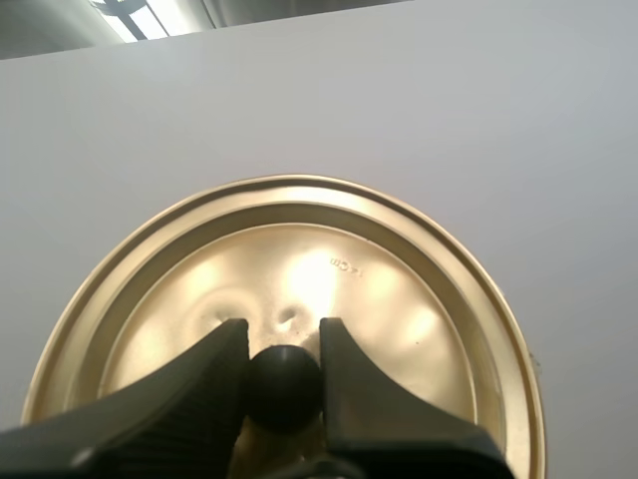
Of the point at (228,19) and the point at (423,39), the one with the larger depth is the point at (228,19).
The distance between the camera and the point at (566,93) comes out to 37.7 cm.
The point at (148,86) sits 42.1 cm from the camera.
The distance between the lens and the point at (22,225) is 38.2 cm.
